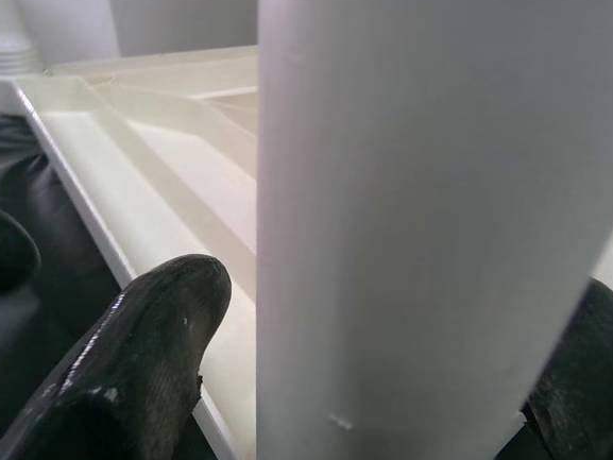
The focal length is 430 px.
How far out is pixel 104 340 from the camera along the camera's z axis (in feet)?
0.205

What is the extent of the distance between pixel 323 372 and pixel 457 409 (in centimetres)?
2.1

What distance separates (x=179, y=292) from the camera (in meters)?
0.076

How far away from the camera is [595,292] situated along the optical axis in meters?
0.069

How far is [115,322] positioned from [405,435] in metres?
0.047

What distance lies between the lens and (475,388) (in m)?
0.063

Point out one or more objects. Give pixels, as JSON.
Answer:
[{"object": "leg", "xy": [420, 187]}]

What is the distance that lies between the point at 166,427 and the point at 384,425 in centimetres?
3.4

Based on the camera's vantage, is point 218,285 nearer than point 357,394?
No

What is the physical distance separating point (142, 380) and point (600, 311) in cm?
7.0

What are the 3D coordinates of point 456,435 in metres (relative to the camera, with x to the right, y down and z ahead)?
(0.023, 0.032, 0.067)

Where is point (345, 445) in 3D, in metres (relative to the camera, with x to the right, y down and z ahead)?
(0.006, 0.033, 0.066)

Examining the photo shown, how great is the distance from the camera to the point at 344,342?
2.38 inches

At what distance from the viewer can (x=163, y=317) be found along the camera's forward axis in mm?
70

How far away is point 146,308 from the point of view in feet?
0.225

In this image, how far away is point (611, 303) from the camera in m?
0.067
